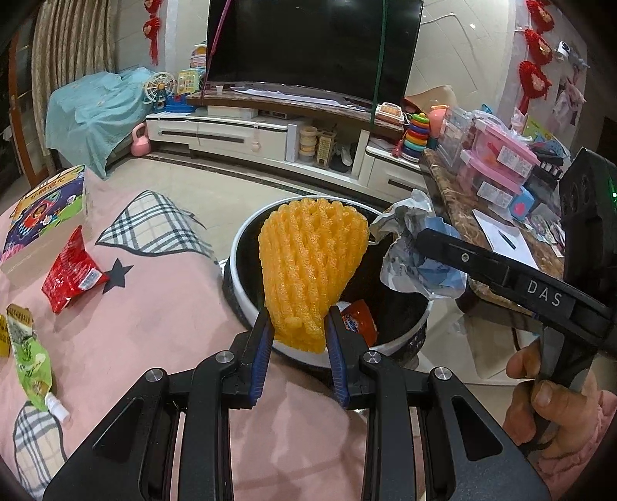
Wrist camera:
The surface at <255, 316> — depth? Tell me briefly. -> The distance from the camera to the surface at <255, 316> is 167 mm.
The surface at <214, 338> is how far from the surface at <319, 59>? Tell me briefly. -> The estimated distance from the surface at <214, 338> to the surface at <319, 59> is 1311 mm.
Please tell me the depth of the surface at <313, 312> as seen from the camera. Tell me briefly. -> The z-distance from the camera to the surface at <313, 312> is 98 mm.
